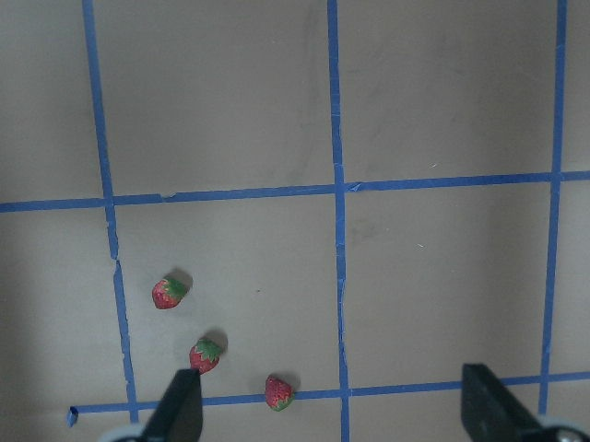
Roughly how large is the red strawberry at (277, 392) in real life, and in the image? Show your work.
Real size ≈ 2.9 cm
Edges: (270, 407), (283, 382)
Apparent size = √((283 - 270)² + (407 - 382)²) = 28 px
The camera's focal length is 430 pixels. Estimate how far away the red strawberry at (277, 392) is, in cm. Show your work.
Depth = focal length × real size / apparent size = 430 × 2.9 / 28 = 44.5 cm
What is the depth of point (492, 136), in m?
0.450
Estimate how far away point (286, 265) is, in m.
0.465
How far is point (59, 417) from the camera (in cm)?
48.4
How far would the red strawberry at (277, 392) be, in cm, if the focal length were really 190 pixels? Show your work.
Depth = focal length × real size / apparent size = 190 × 2.9 / 28 = 19.7 cm
